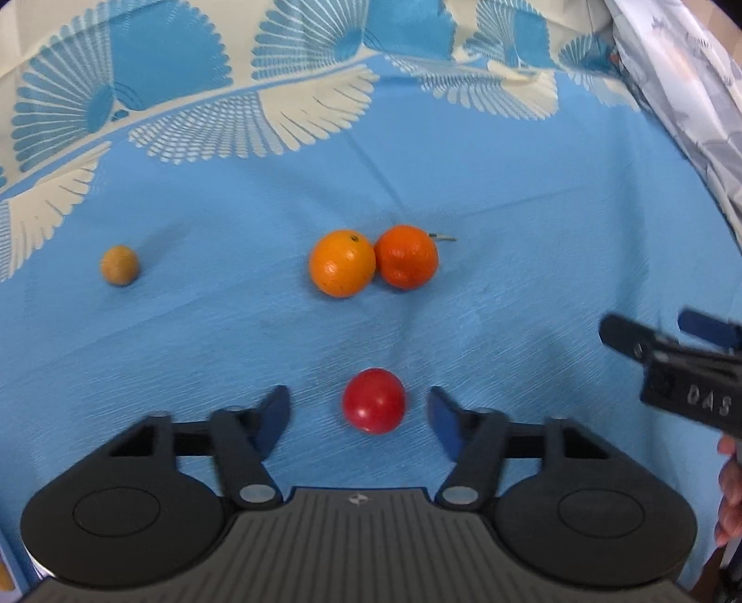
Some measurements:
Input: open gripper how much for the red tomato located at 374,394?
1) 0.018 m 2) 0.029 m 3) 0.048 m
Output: 2)
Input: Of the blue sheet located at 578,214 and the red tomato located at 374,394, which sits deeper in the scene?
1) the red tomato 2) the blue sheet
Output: 2)
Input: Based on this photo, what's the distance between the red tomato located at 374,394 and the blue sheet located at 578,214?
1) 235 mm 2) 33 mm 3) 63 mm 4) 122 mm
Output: 1)
